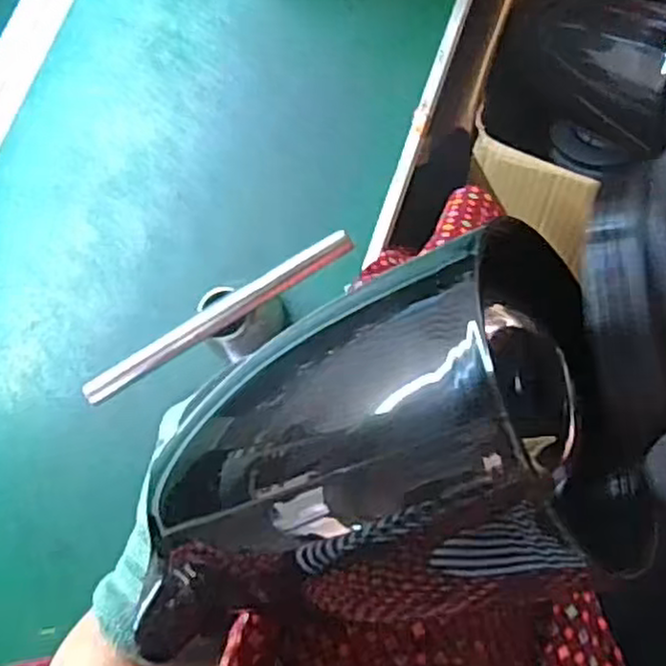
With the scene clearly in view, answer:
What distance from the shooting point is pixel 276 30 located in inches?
23.37

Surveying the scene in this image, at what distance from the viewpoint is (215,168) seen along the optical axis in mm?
587

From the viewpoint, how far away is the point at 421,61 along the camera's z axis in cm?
56.1

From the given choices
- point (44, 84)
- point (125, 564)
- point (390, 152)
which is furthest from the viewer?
point (44, 84)

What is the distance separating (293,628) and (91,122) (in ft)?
1.384

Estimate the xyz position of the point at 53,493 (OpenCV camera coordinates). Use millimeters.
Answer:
(-204, 111, 591)

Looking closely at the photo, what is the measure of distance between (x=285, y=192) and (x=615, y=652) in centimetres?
38.2

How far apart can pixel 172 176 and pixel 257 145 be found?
0.242 feet

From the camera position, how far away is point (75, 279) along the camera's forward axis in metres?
0.597

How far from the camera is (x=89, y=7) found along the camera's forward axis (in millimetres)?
625

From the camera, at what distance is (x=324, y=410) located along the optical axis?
344 mm

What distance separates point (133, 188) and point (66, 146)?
7.0 centimetres

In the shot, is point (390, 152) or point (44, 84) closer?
point (390, 152)

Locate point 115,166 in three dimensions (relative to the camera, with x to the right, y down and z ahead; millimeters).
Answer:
(-177, -141, 600)

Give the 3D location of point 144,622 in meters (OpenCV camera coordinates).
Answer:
(-0.071, 0.109, 0.316)

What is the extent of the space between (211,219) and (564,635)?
1.260 ft

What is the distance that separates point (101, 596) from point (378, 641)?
0.483ft

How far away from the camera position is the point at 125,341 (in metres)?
0.588

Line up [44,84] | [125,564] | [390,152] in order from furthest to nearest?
[44,84] > [390,152] > [125,564]

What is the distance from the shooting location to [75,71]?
0.616 m

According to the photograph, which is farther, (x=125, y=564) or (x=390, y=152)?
(x=390, y=152)

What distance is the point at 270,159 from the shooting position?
0.577 metres
